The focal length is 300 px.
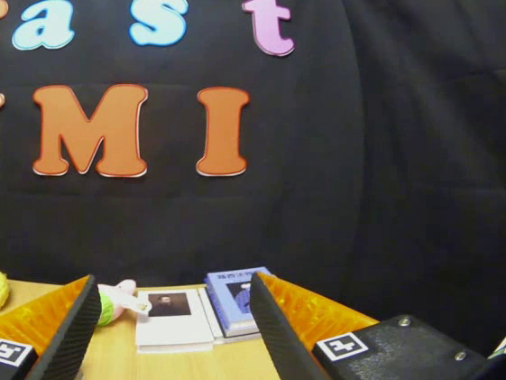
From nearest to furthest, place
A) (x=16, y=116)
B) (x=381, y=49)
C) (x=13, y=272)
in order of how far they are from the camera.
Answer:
1. (x=16, y=116)
2. (x=13, y=272)
3. (x=381, y=49)

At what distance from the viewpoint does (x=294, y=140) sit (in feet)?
3.28

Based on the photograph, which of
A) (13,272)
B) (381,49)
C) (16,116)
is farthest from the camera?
(381,49)

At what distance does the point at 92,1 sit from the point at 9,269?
3.696 ft

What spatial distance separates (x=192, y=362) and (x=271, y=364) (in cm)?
15.9

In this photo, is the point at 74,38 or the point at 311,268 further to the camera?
the point at 311,268

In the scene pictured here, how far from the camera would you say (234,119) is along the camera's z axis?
2.967 feet

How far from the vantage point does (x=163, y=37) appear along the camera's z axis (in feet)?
2.60

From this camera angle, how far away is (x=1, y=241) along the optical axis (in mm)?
709

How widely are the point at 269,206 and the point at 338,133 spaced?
0.39 metres

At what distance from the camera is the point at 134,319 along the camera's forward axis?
626 mm

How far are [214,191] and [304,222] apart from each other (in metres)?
0.35

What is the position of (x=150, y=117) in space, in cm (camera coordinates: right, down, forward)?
(-29.8, -24.6, 81.4)

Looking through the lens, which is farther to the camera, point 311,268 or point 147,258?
point 311,268

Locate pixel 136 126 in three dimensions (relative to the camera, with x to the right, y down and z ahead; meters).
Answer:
(-0.342, -0.213, 0.802)

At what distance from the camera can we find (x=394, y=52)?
3.018ft

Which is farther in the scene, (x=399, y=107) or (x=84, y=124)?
(x=399, y=107)

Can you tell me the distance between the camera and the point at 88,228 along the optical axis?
0.81m

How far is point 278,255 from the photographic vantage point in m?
1.03

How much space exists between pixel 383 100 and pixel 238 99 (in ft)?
1.82

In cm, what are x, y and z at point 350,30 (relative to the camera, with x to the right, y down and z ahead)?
(46.9, -73.8, 104.5)

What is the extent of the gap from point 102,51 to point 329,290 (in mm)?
1275

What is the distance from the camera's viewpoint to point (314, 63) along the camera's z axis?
3.258 feet
